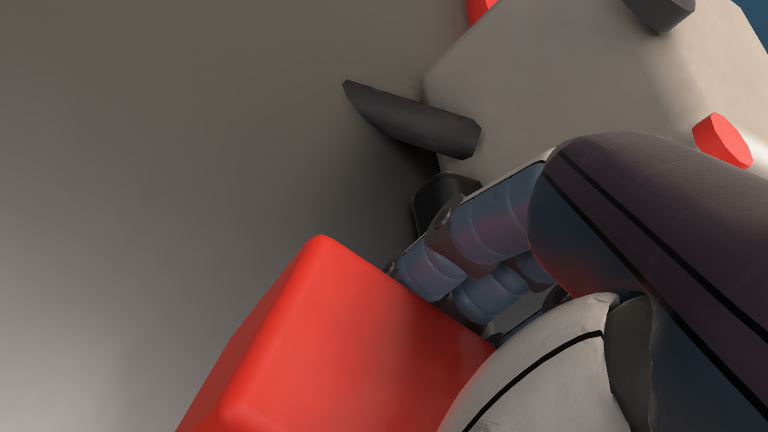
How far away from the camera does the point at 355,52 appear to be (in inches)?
25.41

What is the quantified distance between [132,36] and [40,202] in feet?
0.50

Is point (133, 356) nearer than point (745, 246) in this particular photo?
No

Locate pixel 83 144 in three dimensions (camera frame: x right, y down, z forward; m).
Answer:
(-0.175, -0.042, 0.427)

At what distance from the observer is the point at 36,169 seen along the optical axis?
15.76 inches

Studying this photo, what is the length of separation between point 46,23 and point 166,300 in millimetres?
194

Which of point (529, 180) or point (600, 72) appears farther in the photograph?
point (600, 72)

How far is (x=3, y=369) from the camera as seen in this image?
0.34 metres

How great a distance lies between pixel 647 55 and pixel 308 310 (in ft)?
1.31

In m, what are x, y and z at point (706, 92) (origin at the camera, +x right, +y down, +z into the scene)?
(0.201, -0.077, 0.458)

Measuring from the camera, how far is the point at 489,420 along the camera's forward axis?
8.0 centimetres

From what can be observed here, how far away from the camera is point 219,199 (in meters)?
0.47

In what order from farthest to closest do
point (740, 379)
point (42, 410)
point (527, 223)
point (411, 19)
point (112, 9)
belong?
point (411, 19) → point (112, 9) → point (42, 410) → point (527, 223) → point (740, 379)

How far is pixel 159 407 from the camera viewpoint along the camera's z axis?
374 millimetres

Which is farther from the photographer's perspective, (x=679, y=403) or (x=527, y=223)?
(x=527, y=223)

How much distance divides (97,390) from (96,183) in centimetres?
12.2

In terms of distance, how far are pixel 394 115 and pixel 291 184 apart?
0.12 m

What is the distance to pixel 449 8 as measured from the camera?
2.622 ft

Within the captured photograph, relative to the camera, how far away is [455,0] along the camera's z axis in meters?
0.82

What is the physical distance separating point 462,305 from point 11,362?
263 millimetres

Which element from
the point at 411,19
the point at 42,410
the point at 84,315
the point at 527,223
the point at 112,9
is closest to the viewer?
the point at 527,223

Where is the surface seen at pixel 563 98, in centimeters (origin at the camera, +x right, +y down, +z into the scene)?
(12.7, -8.3, 51.9)

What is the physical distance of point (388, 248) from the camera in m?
0.54
